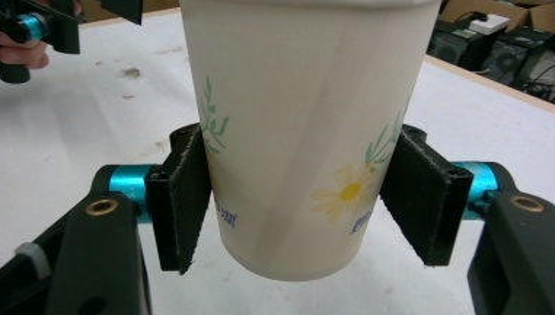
The point at (219, 309) sits deeper in the scene than the paper cup located at (303, 127), by 10.6 cm.
The distance between the camera and the point at (341, 218) comes out to 8.1 cm.
The depth of the point at (338, 196) is 7.6 cm.
